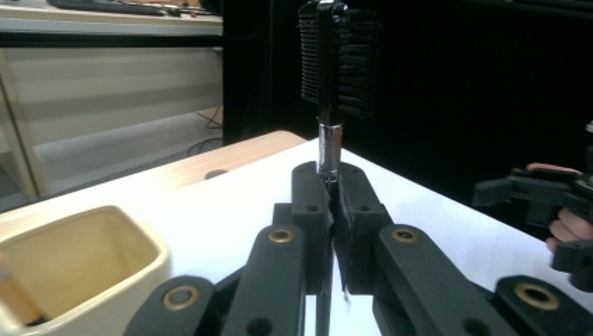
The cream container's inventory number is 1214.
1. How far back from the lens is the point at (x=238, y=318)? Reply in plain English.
Around 4.8 cm.
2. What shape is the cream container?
It is an open box with rounded corners.
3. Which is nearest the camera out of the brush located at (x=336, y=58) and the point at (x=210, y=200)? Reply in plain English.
The brush located at (x=336, y=58) is closer to the camera.
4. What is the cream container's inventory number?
1214
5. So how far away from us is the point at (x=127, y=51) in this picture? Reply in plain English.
The camera is 130.9 cm from the point at (x=127, y=51).
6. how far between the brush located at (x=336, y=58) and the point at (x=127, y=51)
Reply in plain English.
It's about 151.5 cm.
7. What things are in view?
Gripper, brush, cream container, table, hand, black device
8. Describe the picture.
A black gripper holds a small dark brush with a comb side above a white-covered table, with a cream container on the left and a hand with a black device on the right.
